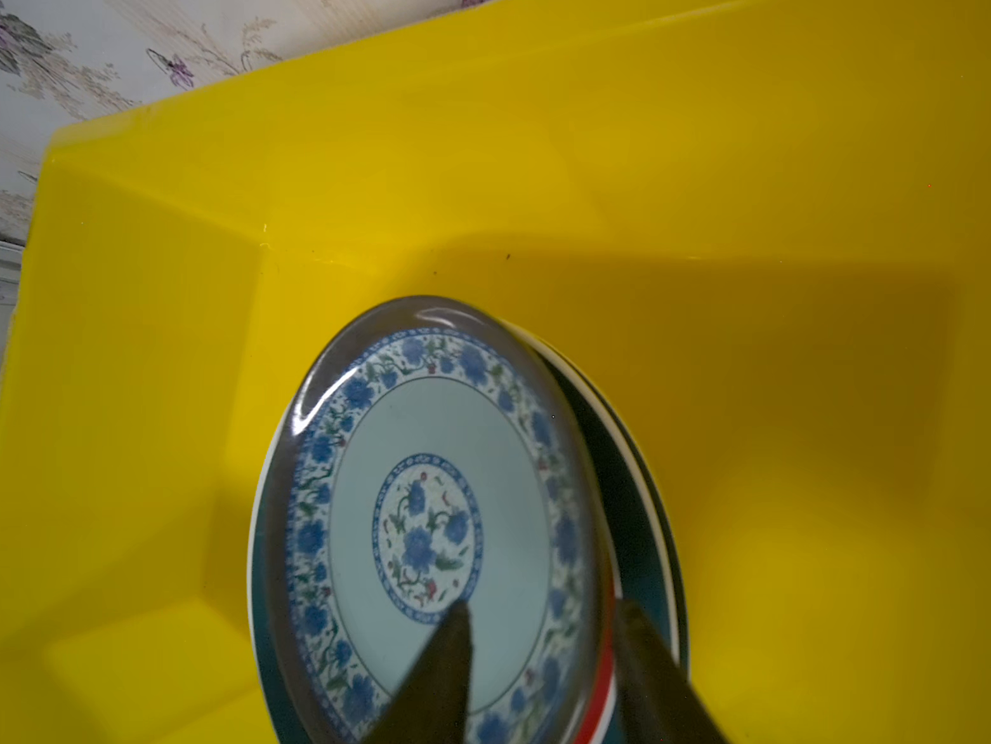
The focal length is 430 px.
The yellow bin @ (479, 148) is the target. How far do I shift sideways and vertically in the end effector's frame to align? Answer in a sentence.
Move 13 mm left and 87 mm up.

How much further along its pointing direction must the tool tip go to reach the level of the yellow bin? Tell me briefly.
Roughly 60 mm.

